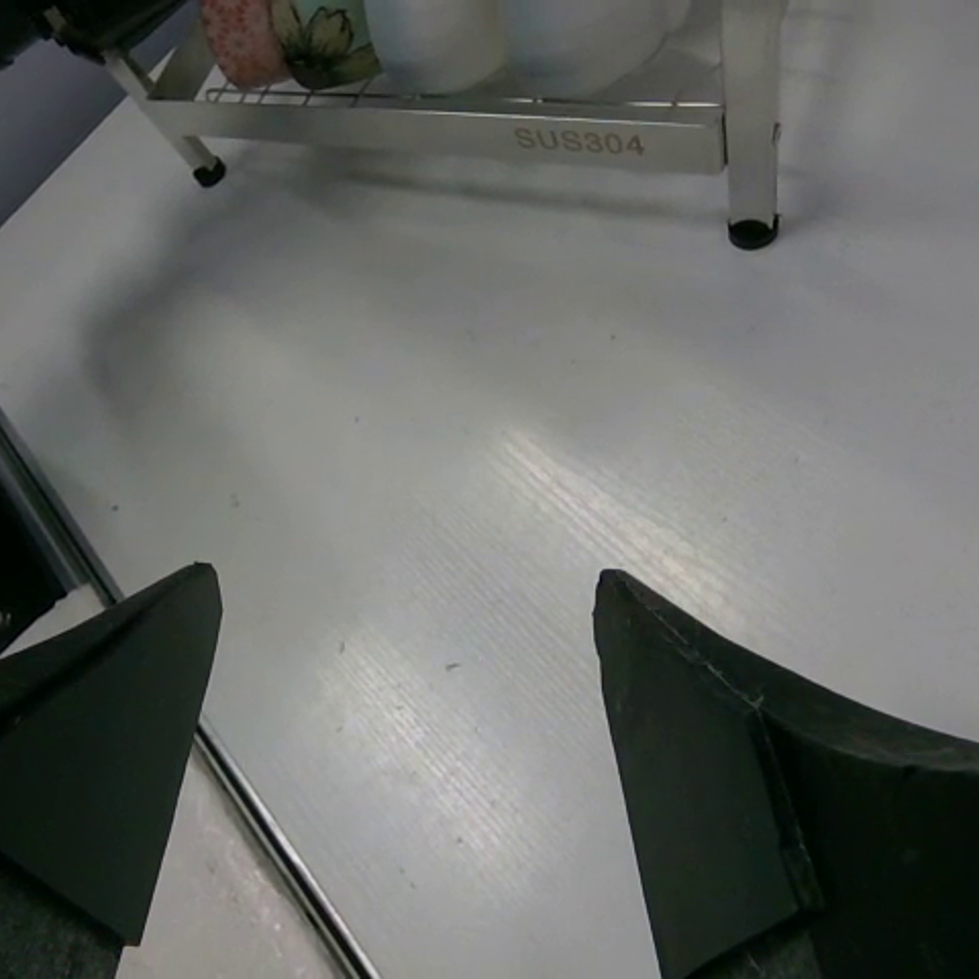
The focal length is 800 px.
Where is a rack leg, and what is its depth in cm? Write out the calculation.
Position in the image: (755, 29)
Opposite edges: (727, 125), (778, 125)
Span in pixels = 778 - 727 = 51 px
Physical span: about 2.0 cm
Depth = focal length * physical span / span in pixels = 800 * 2.0 / 51 = 31.4 cm
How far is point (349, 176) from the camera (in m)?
0.521
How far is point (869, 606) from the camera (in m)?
0.310
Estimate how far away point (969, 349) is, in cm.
33.2
